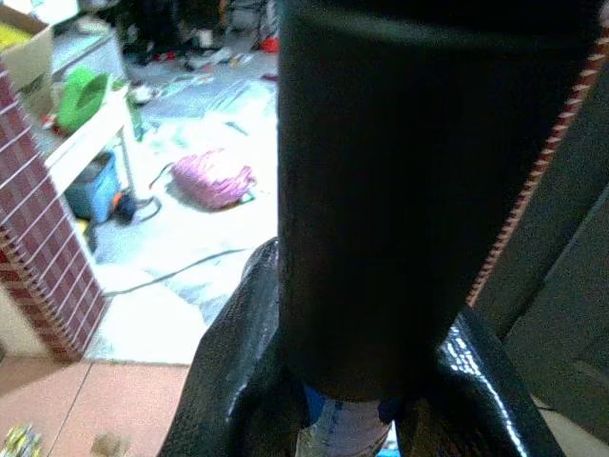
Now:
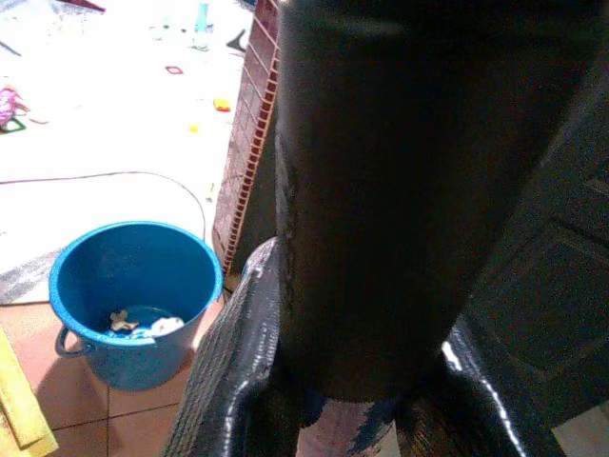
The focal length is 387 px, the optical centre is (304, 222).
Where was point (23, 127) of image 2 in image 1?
[252, 198]
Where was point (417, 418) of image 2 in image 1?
on the gripper
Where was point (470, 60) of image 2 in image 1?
on the gripper
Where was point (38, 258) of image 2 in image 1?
hidden
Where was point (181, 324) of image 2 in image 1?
hidden
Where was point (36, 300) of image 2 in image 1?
hidden
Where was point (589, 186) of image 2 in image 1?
out of view
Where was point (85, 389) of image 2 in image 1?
out of view
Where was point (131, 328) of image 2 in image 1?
hidden
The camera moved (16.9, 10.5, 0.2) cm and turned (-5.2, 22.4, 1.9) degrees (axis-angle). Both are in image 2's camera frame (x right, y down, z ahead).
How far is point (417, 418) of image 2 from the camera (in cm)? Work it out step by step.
Same point in image 1: it moves with the camera, so can't triangulate
Depth ≈ 6.3 cm
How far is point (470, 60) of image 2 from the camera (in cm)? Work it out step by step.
Same point in image 1: it moves with the camera, so can't triangulate
Depth ≈ 3.9 cm
